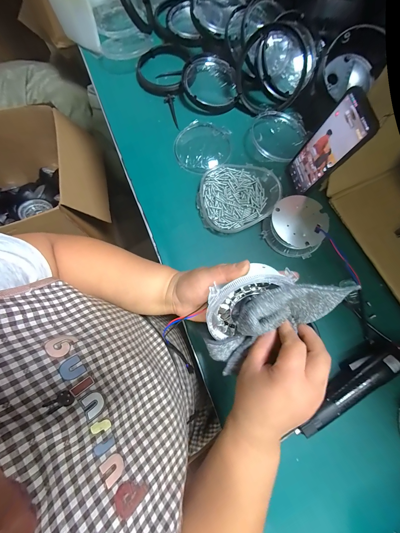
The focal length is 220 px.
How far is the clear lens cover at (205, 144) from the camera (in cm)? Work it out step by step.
Edges: (173, 147), (231, 147)
True size parallel to the image plane ≈ 12.3 cm
Size in the image = 231 − 173 = 58 px
Distance from the camera = focal length × true size / size in the image = 220 × 12.3 / 58 = 46.7 cm
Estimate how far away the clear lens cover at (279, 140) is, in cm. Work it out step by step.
Edges: (245, 137), (306, 137)
True size parallel to the image plane ≈ 13.1 cm
Size in the image = 306 − 245 = 61 px
Distance from the camera = focal length × true size / size in the image = 220 × 13.1 / 61 = 47.2 cm
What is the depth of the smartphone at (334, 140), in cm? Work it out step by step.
Edges: (369, 102), (296, 191)
True size parallel to the image plane ≈ 19.1 cm
Size in the image = √((369 − 296)² + (191 − 102)²) = 115 px
Distance from the camera = focal length × true size / size in the image = 220 × 19.1 / 115 = 36.5 cm
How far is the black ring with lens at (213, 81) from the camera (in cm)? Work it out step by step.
Edges: (210, 54), (210, 114)
True size parallel to the image plane ≈ 13.3 cm
Size in the image = 114 − 54 = 60 px
Distance from the camera = focal length × true size / size in the image = 220 × 13.3 / 60 = 48.8 cm
